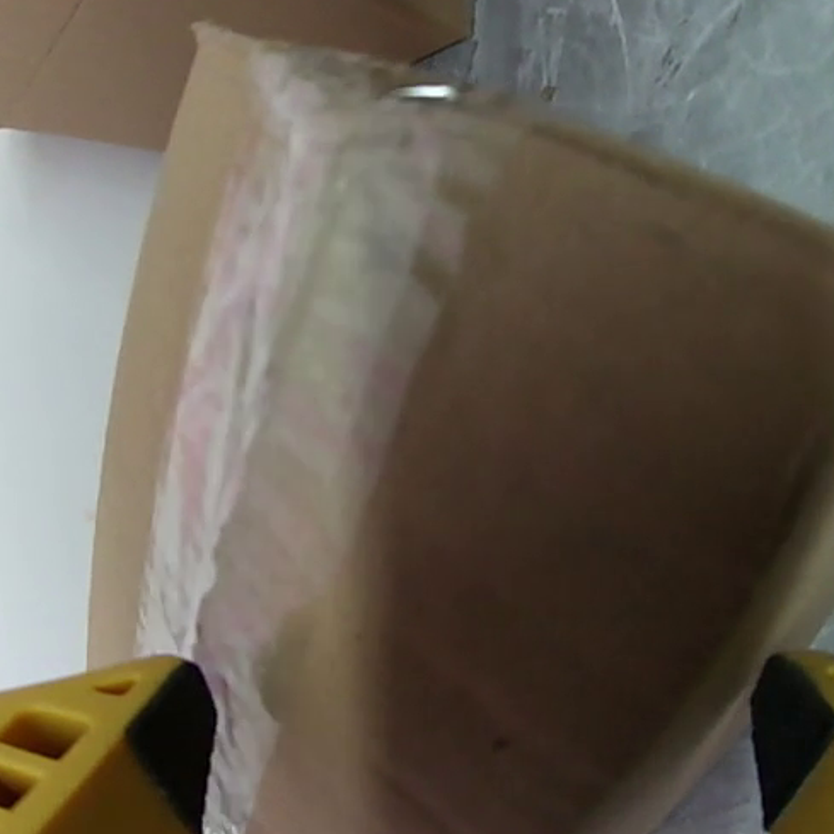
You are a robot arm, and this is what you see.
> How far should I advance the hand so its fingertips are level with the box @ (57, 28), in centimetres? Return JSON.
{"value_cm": 22.0}
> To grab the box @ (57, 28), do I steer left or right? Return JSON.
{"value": "left"}
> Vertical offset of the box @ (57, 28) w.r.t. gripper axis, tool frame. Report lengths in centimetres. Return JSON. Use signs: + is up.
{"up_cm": 9.4}
